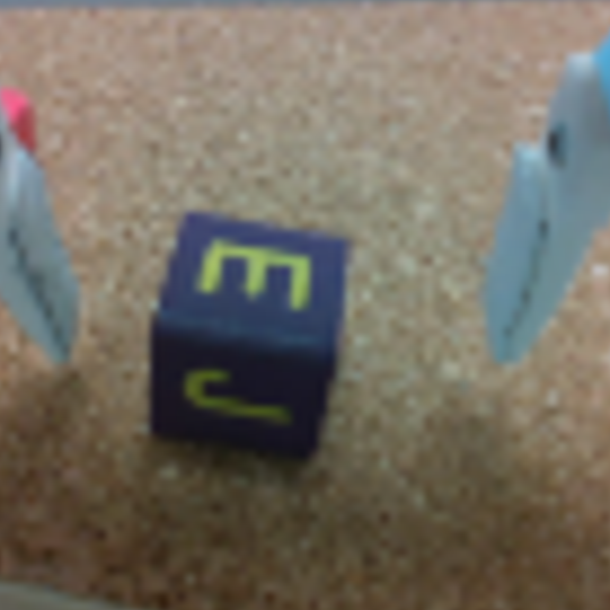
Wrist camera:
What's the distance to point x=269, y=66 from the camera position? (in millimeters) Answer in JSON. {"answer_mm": 296}
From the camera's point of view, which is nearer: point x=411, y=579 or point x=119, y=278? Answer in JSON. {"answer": "point x=411, y=579"}
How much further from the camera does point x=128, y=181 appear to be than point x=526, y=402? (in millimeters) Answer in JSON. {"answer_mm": 36}
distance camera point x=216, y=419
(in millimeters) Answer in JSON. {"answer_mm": 187}
